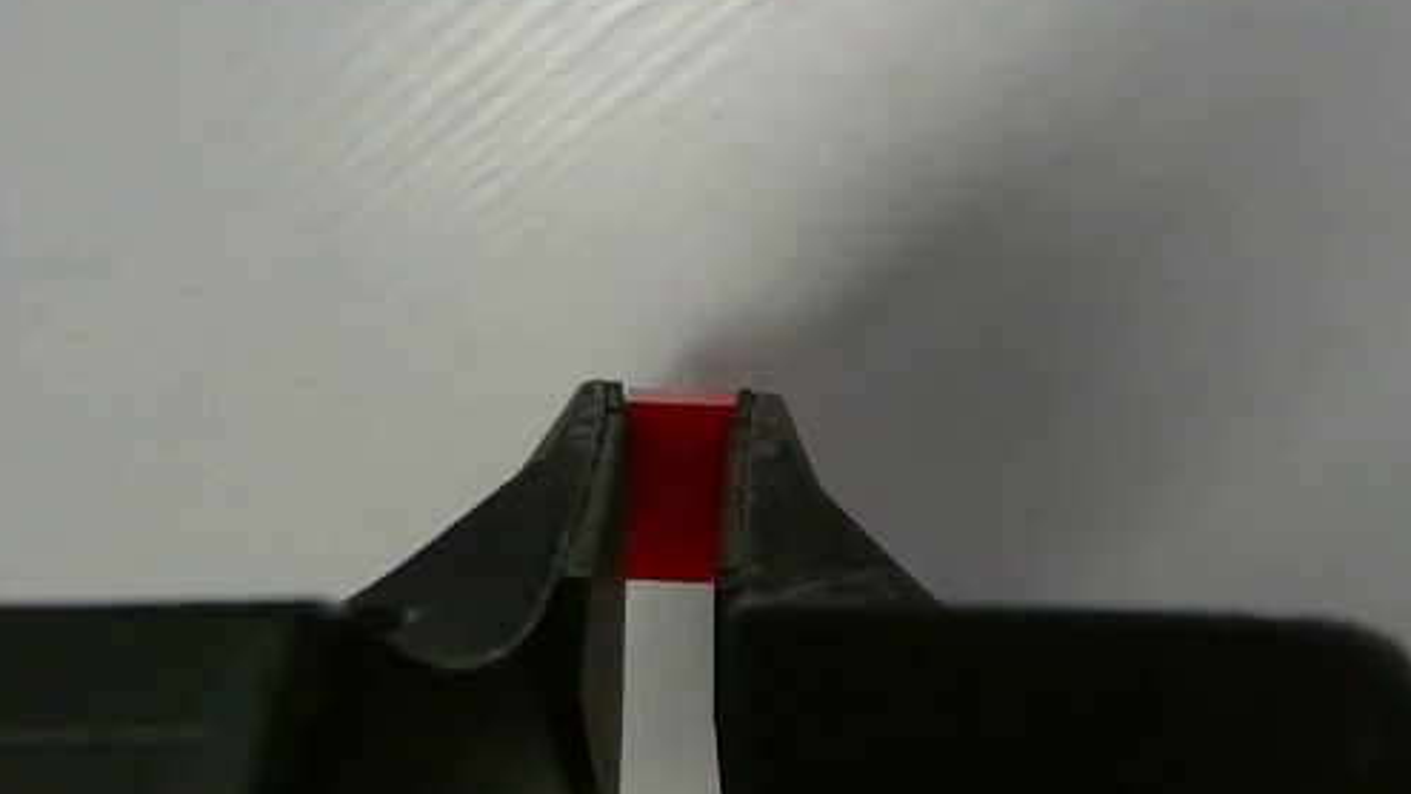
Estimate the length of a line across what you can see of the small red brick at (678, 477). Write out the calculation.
Actual size: about 2.1 cm
Endpoints: (674, 582), (681, 399)
Size in pixels = sqrt((681 - 674)^2 + (582 - 399)^2) = 183 px
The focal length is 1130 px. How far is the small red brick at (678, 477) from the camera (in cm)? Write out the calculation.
Depth = focal length * actual size / size in pixels = 1130 * 2.1 / 183 = 13.0 cm
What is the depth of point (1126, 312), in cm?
16.9
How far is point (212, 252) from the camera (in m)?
0.182
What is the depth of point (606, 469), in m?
0.112
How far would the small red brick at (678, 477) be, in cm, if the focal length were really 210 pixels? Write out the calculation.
Depth = focal length * actual size / size in pixels = 210 * 2.1 / 183 = 2.4 cm
